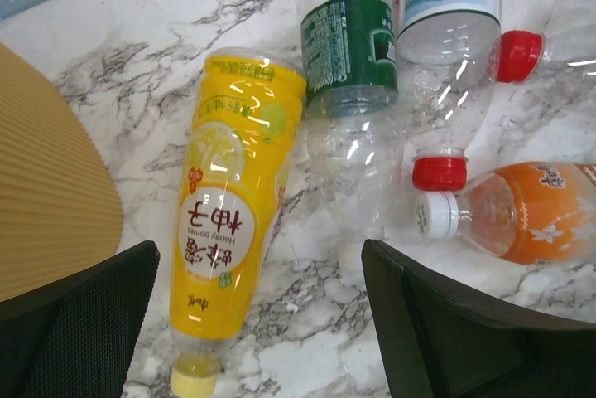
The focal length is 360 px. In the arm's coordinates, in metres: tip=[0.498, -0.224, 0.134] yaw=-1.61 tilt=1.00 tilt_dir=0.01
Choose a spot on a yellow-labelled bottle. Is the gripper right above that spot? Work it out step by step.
Yellow-labelled bottle: at (233, 215)
Where the gripper would land: (276, 247)
Offset right in the picture ≈ -0.021 m
Offset up in the picture ≈ 0.019 m
Picture right, in the arm's axes = (cos(yaw), sin(yaw)) = (cos(-1.61), sin(-1.61)) = (-0.039, -0.999)
Picture up, in the arm's axes = (-sin(yaw), cos(yaw)) = (0.999, -0.039)
Move = offset right × picture right + offset up × picture up = -0.021 × (-0.039, -0.999) + 0.019 × (0.999, -0.039) = (0.020, 0.020) m
New position = tip + move = (0.498, -0.224) + (0.020, 0.020) = (0.518, -0.204) m
Distance to move = √(0.020² + 0.020²) = 0.028 m
Lined up (within 0.02 m)? 0.028 ≥ 0.02, so no
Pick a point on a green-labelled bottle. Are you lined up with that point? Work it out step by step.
Green-labelled bottle: at (348, 50)
Where the gripper would land: (276, 247)
Offset right in the picture ≈ 0.047 m
Offset up in the picture ≈ 0.116 m
Picture right, in the arm's axes = (cos(yaw), sin(yaw)) = (cos(-1.61), sin(-1.61)) = (-0.039, -0.999)
Picture up, in the arm's axes = (-sin(yaw), cos(yaw)) = (0.999, -0.039)
Move = offset right × picture right + offset up × picture up = 0.047 × (-0.039, -0.999) + 0.116 × (0.999, -0.039) = (0.114, -0.051) m
New position = tip + move = (0.498, -0.224) + (0.114, -0.051) = (0.612, -0.275) m
Distance to move = √(0.114² + (-0.051)²) = 0.125 m
Lined up (within 0.02 m)? 0.125 ≥ 0.02, so no
